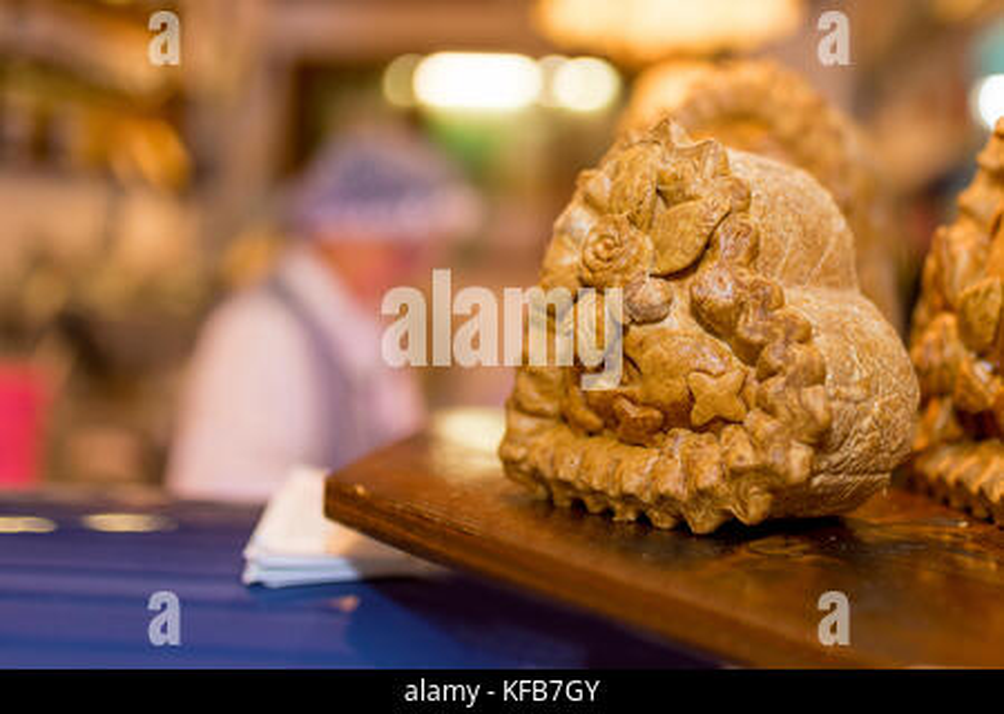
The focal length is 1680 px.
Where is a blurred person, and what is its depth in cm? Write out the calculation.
Position in the image: (315, 326)
Opposite edges: (221, 496), (422, 143)
Apparent span = sqrt((422 - 221)**2 + (496 - 143)**2) = 406 px
True span ~ 70.0 cm
Distance from the camera = focal length * true span / apparent span = 1680 * 70.0 / 406 = 289.7 cm
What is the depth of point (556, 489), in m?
1.44
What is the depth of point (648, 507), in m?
1.40
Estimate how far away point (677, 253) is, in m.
1.39
